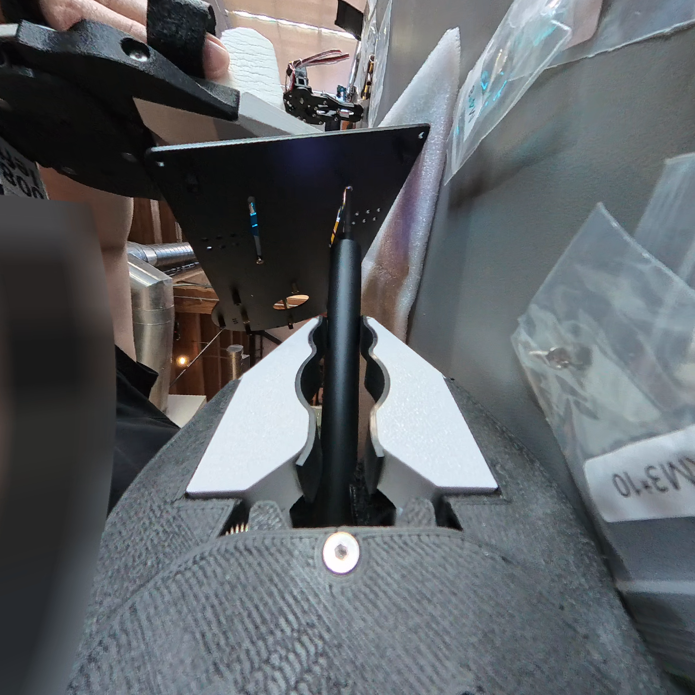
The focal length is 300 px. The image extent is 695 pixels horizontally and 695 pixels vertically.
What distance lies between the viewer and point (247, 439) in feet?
0.246

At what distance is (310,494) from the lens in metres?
0.079

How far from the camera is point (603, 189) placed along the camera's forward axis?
0.061 meters

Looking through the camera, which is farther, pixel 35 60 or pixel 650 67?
pixel 35 60

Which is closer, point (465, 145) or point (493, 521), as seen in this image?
point (493, 521)

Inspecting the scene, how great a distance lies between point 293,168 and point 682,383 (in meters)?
0.154

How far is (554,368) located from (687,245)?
32 mm

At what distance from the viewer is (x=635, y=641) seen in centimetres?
4.5

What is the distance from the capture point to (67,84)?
0.113 m

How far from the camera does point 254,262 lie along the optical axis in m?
0.215

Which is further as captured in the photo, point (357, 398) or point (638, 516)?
point (357, 398)

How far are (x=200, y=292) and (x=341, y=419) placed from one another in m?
3.822

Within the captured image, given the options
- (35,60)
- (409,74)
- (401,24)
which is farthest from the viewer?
(401,24)

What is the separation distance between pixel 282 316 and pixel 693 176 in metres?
0.336

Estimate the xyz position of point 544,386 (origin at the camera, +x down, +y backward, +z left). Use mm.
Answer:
(9, -73, -47)

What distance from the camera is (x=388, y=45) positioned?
0.880 ft

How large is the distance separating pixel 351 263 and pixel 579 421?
11.1 centimetres

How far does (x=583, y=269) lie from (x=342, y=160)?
127 millimetres

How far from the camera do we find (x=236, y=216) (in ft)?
0.532

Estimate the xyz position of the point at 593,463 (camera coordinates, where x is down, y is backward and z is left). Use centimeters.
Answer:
(2.3, -5.9, -4.8)

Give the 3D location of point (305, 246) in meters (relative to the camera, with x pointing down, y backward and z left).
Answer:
(-0.074, -0.217, 0.031)

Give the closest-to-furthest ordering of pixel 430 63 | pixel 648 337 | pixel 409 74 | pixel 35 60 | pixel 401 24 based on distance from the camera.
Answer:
pixel 648 337 < pixel 35 60 < pixel 430 63 < pixel 409 74 < pixel 401 24

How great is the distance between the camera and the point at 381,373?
0.097 meters
